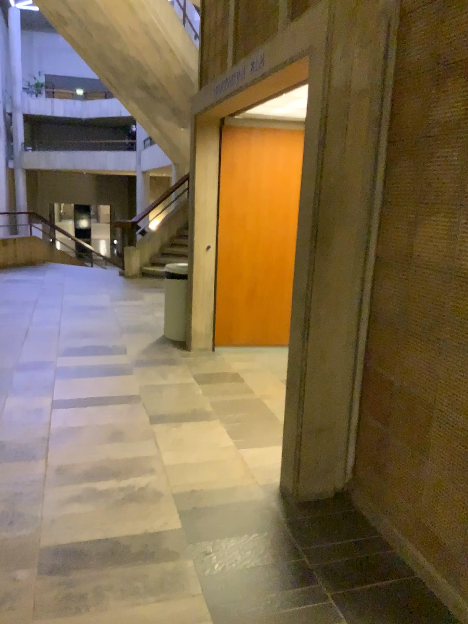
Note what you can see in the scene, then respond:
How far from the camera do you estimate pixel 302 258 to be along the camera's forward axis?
232cm

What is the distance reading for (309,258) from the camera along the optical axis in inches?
90.7

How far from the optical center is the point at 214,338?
4.82 metres

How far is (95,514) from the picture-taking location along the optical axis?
232cm

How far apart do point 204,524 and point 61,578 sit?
63 centimetres

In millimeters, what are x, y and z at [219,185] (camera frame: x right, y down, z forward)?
(-120, -1052, 4562)

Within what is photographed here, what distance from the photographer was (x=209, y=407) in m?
3.55

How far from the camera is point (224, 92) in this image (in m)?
3.43

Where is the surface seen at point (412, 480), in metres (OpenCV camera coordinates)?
(0.74, 0.73, 2.16)

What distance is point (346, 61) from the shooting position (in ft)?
7.00

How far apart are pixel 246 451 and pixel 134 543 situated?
3.19ft

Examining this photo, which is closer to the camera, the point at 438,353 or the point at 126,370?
the point at 438,353

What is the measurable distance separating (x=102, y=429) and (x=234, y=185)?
8.03 ft

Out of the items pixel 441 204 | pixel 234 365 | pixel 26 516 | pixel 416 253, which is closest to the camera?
pixel 441 204

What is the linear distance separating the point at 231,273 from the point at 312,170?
102 inches

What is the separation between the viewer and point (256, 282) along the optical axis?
482 centimetres

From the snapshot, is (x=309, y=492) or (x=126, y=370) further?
(x=126, y=370)

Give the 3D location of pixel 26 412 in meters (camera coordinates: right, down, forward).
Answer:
(-1.31, 0.68, 3.31)

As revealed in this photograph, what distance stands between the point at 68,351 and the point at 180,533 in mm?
2621

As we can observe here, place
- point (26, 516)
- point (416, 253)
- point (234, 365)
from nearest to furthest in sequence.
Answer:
point (416, 253), point (26, 516), point (234, 365)

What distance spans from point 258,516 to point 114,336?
115 inches

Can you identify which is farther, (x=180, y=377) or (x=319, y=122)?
(x=180, y=377)

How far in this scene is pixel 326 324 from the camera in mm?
2377
